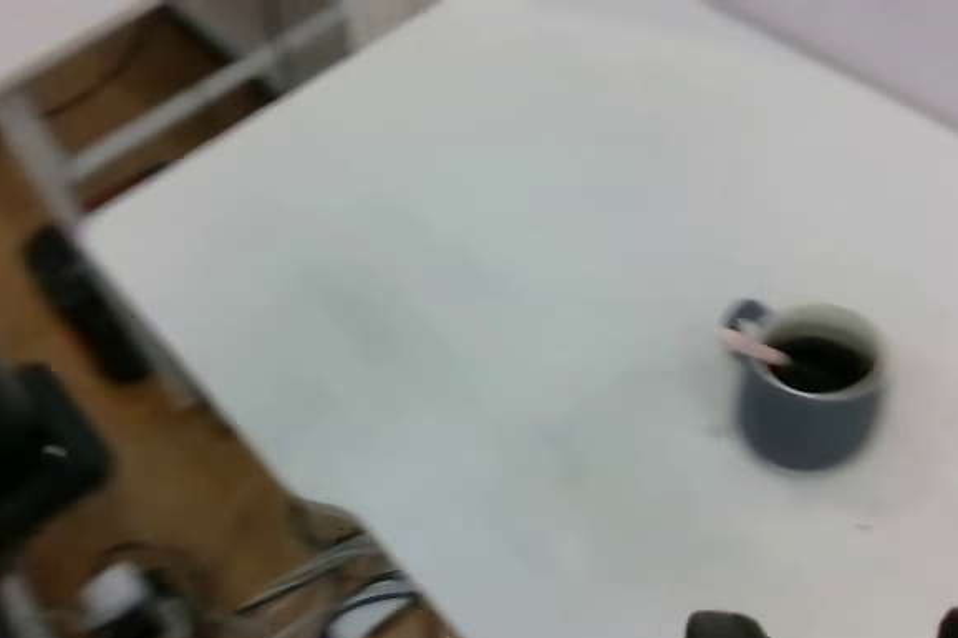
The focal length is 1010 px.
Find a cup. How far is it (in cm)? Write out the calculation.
Pixel: (808, 413)
Edge pixels: (804, 307), (804, 469)
Size in pixels = 469 - 307 = 162 px
Physical size ~ 10.6 cm
Depth = focal length * physical size / size in pixels = 1010 * 10.6 / 162 = 66.1 cm
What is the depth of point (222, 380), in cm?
78.0
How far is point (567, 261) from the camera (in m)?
0.795
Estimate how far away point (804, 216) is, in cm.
78.5
